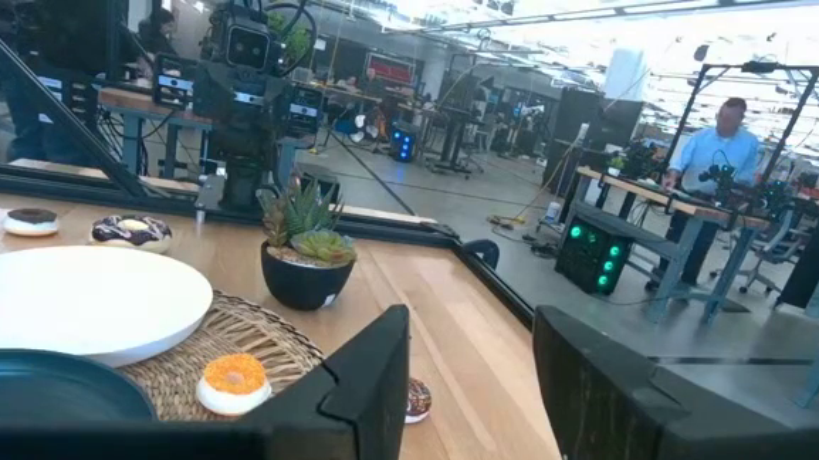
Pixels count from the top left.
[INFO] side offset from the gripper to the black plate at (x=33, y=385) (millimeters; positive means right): -242
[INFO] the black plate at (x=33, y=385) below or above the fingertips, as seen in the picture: below
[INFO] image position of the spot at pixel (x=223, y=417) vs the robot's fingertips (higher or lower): lower
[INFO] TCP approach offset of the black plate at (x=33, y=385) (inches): 5.1
